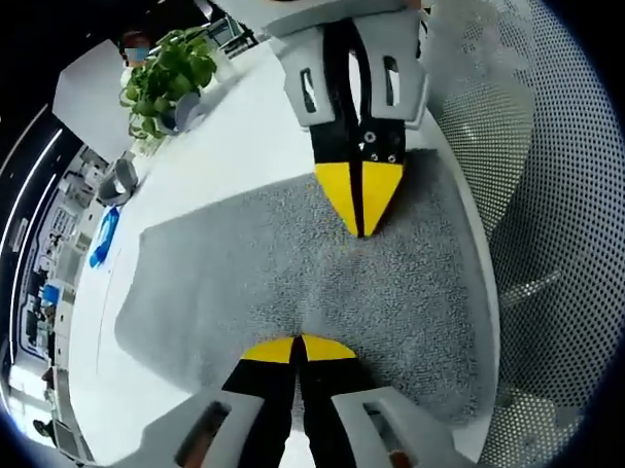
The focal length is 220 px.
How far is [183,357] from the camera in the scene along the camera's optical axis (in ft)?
0.440

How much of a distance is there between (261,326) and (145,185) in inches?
20.44

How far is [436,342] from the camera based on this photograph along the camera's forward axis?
0.309 ft

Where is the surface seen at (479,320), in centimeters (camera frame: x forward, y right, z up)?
(8.9, 9.5, -4.8)

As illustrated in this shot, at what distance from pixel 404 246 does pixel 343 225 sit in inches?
1.67

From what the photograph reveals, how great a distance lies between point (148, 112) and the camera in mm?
424

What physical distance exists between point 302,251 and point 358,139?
0.256 feet

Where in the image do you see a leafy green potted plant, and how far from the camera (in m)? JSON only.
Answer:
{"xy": [171, 75], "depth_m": 0.379}

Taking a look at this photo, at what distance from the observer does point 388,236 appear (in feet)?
0.426

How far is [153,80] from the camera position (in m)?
0.362

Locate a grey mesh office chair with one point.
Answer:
(561, 193)

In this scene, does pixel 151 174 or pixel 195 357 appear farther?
pixel 151 174

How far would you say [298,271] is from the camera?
0.449 ft

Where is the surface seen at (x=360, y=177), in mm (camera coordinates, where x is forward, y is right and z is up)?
(118, 27, 32)

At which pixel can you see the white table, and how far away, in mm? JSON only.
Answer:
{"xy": [242, 142], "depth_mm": 277}

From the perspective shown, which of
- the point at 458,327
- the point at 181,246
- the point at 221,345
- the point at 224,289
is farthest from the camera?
the point at 181,246

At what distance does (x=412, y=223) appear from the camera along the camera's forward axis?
127mm

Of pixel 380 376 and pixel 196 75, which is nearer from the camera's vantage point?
pixel 380 376

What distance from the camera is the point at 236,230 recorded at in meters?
0.189

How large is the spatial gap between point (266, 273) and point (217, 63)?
746 millimetres
